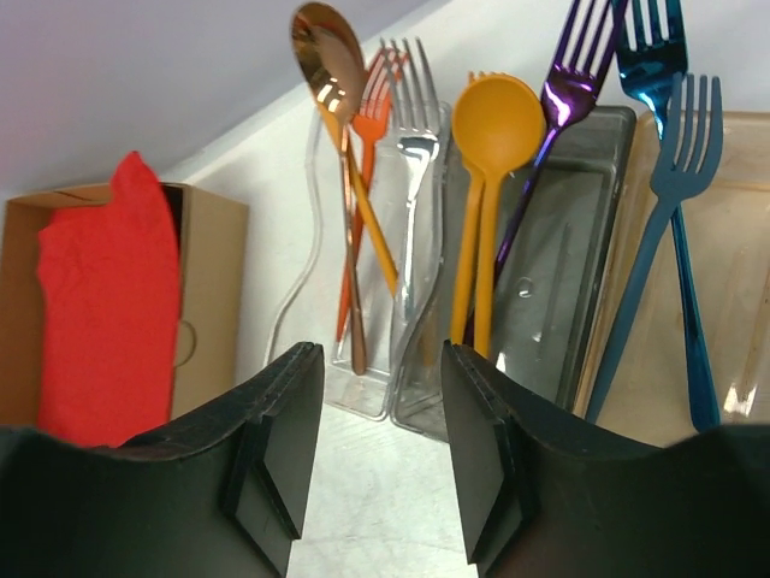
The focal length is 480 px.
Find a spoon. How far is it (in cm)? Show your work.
Pixel: (498, 125)
Edges: (453, 303), (510, 76)
Size in pixels = √((510 - 453)² + (303 - 76)²) = 234 px
Real size ≈ 11.1 cm
Distance from the camera = focal length × real size / size in pixels = 480 × 11.1 / 234 = 22.8 cm
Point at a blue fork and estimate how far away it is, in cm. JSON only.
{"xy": [647, 66], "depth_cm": 18.5}
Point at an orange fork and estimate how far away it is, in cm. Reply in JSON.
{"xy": [369, 123], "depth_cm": 25.1}
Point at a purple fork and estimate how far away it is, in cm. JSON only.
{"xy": [570, 89], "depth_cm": 20.2}
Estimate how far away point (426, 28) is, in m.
0.315
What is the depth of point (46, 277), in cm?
41.4
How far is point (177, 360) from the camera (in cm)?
29.8
